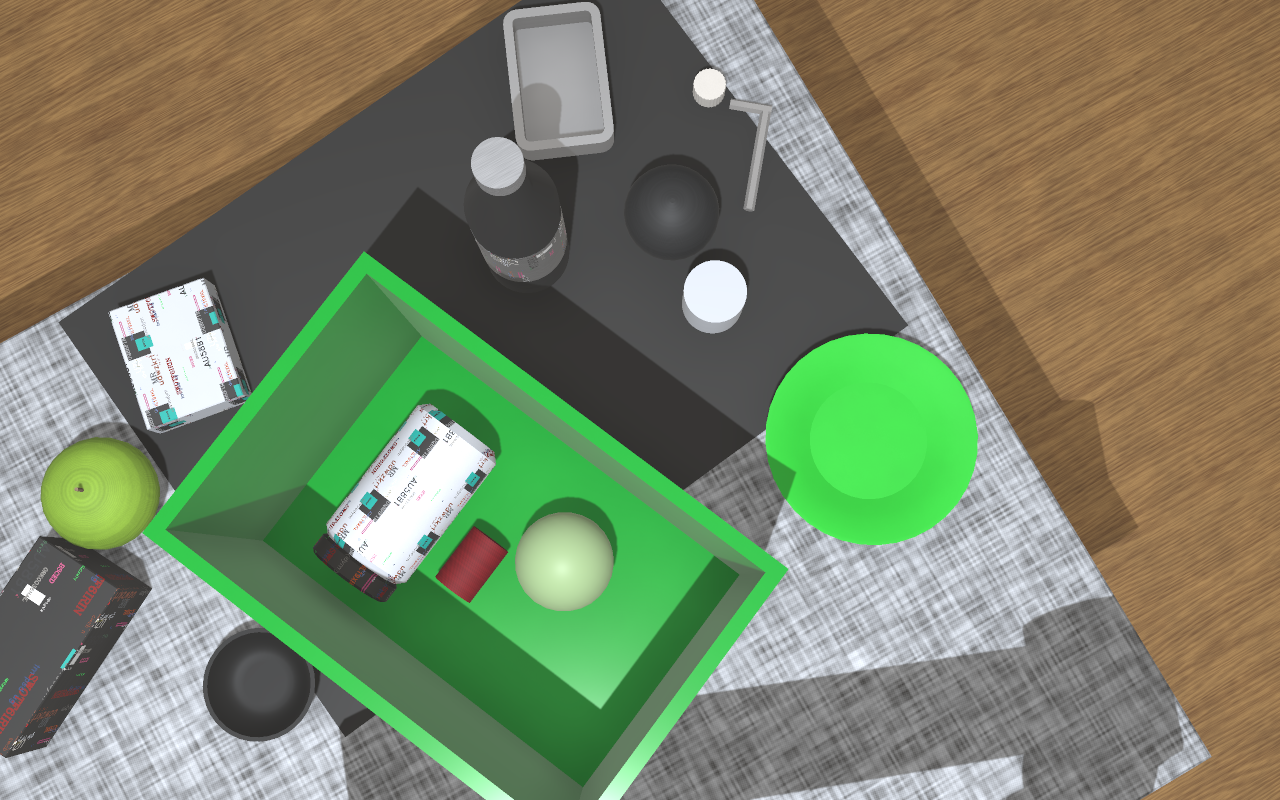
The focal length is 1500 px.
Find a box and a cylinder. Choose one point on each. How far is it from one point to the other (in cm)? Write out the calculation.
Box: pixel (180, 356), depth ≈ 103.8 cm
Cylinder: pixel (471, 564), depth ≈ 101.8 cm
Gap across the image ≈ 24.9 cm
Depth gap = 103.8 - 101.8 = 2.0 cm
Total distance = √(gap across the image² + depth gap²) = √(24.9² + 2.0²) = 25.0 cm
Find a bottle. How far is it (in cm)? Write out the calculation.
Location: (515, 217)
Edges: (473, 233), (557, 195)
Apparent span = √((557 - 473)² + (233 - 195)²) = 92 px
Physical span ≈ 5.7 cm
Distance = focal length · physical span / apparent span = 1500 · 5.7 / 92 = 92.9 cm
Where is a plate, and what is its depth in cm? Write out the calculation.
Location: (871, 439)
Edges: (766, 439), (977, 439)
Apparent span = 977 - 766 = 211 px
Physical span ≈ 14.7 cm
Distance = focal length · physical span / apparent span = 1500 · 14.7 / 211 = 104.5 cm
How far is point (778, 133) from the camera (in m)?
1.09
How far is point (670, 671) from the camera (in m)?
1.01
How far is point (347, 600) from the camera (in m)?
1.04
